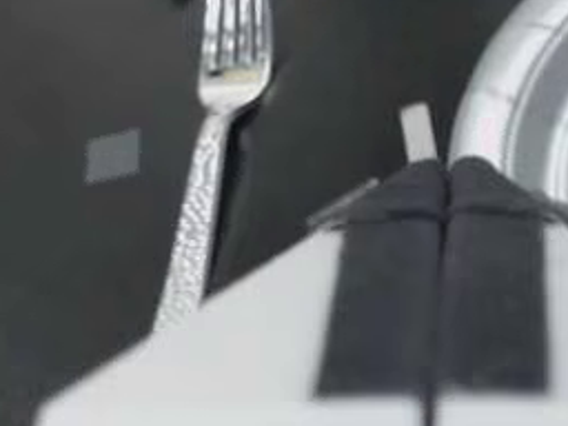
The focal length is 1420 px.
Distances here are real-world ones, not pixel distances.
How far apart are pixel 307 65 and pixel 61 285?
0.119 metres

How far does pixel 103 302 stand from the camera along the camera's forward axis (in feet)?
1.487

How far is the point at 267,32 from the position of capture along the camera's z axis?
1.720 ft

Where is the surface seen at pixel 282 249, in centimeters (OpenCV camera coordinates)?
(0.0, 1.2, 44.8)

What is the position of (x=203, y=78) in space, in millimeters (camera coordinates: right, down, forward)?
(-29, -48, 513)

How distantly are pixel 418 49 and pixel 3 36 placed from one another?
0.564ft

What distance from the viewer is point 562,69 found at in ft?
1.517

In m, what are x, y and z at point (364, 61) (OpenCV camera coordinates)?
(0.029, -0.054, 0.501)

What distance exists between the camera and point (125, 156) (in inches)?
19.65

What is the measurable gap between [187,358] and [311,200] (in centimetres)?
38.0

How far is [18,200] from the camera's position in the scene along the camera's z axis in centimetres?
49.8

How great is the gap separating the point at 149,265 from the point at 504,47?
0.136 meters

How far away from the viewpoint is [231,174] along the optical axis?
1.568ft

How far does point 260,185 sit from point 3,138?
10.8 cm

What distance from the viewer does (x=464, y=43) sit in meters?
0.494

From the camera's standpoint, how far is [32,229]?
0.486 meters

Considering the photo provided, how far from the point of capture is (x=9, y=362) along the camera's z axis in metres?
0.446
